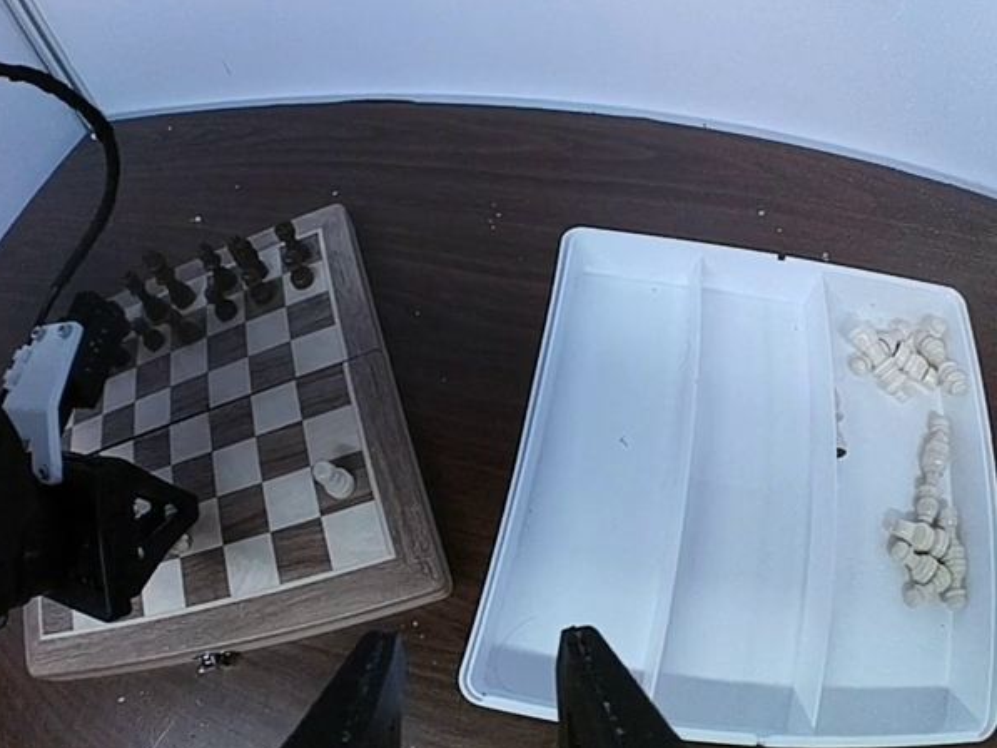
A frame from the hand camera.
- tool tip to the white three-compartment tray near [687, 516], distance please
- roughly 21.6 centimetres
- How far must the end effector move forward until its tips are level with the tiny cream-white pawn near [338, 481]?
- roughly 16.3 centimetres
- Am I to the right of the tiny cream-white pawn near [338, 481], meaning I should slide left?
- yes
